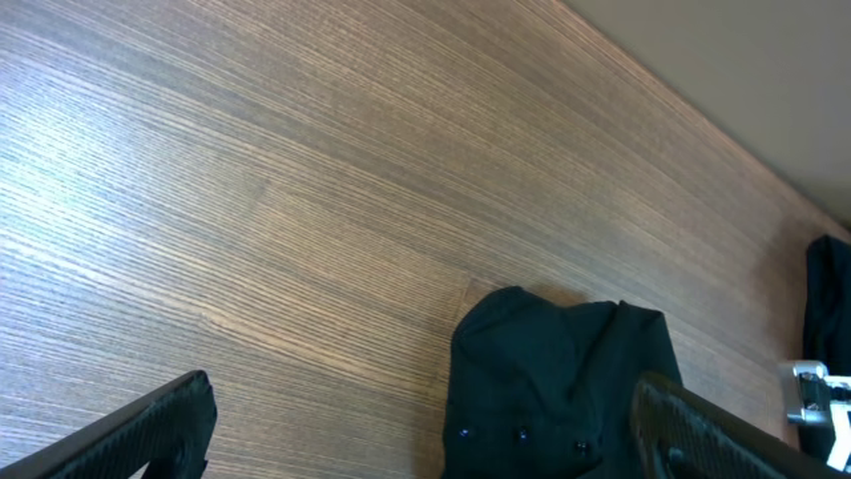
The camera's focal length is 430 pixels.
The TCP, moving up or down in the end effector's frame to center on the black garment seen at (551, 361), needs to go 14 centimeters down.
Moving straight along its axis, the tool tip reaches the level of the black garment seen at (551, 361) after 16 centimeters.
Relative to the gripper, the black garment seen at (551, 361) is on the right.
